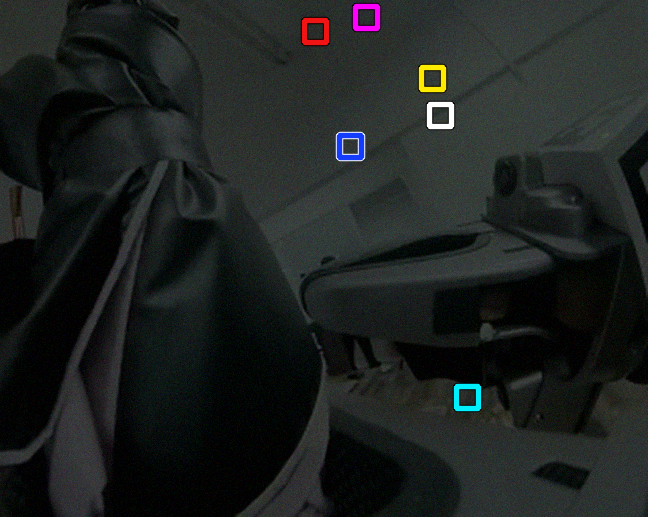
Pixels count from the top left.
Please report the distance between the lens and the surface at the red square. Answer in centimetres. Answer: 270 cm
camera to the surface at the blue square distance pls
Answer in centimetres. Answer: 278 cm
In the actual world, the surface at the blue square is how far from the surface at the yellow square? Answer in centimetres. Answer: 90 cm
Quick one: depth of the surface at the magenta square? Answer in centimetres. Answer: 251 cm
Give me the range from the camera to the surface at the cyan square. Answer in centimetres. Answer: 264 cm
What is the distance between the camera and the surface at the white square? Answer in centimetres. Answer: 263 cm
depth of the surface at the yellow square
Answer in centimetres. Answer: 246 cm
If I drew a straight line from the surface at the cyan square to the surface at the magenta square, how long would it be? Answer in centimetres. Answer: 338 cm
